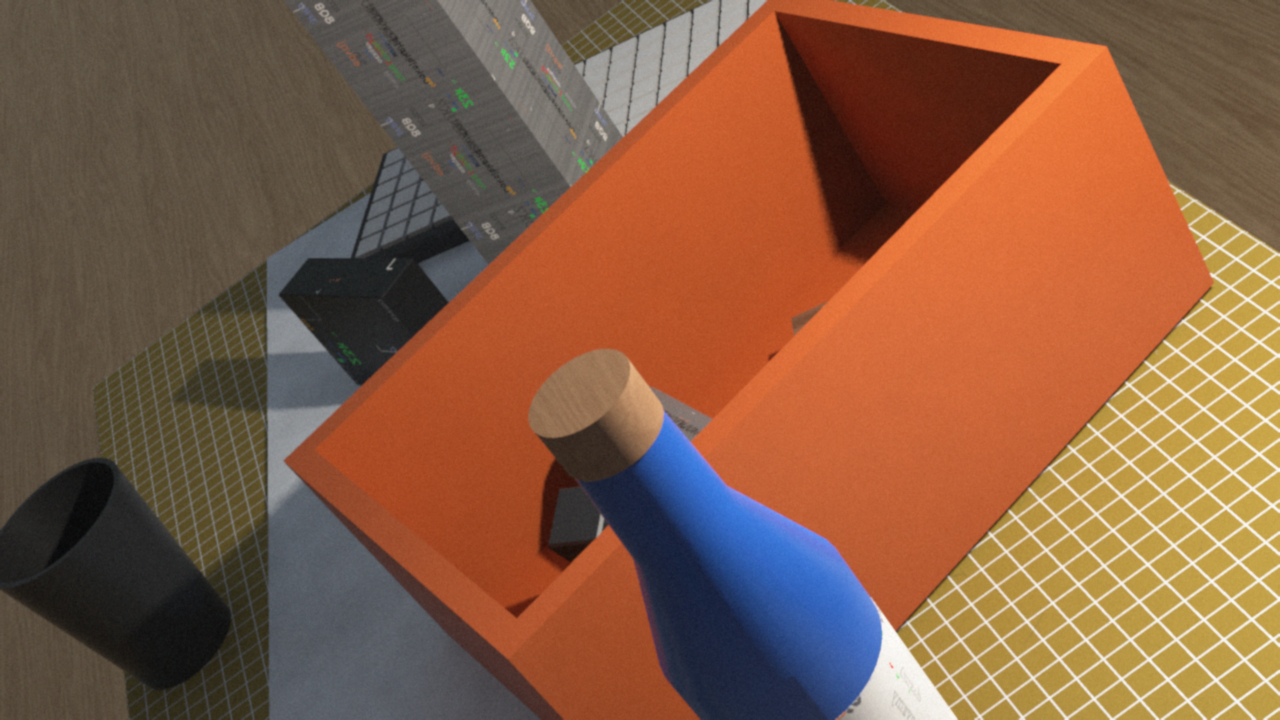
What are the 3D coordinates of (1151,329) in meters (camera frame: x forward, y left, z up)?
(0.675, -0.197, 0.012)

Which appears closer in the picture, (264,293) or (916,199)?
(916,199)

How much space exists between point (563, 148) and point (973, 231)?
323 millimetres

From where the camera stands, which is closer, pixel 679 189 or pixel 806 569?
pixel 806 569

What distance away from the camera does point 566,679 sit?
0.57 m

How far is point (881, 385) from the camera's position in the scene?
609 mm

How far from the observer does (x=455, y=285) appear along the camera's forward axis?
100.5 cm

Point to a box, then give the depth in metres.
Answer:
(362, 307), 0.897 metres

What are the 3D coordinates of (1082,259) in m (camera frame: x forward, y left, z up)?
(0.644, -0.163, 0.037)

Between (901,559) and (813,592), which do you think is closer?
(813,592)

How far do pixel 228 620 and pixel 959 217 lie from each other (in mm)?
459

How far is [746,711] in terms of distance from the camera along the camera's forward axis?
0.47 m

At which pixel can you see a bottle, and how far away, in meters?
[725, 567], 0.458 meters

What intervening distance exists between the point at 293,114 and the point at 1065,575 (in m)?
2.67

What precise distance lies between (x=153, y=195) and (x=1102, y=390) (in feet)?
9.10

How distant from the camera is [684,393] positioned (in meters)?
0.80

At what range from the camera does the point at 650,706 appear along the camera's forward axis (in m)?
0.59

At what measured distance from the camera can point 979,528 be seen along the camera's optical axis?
25.77 inches

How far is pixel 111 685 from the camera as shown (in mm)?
2120
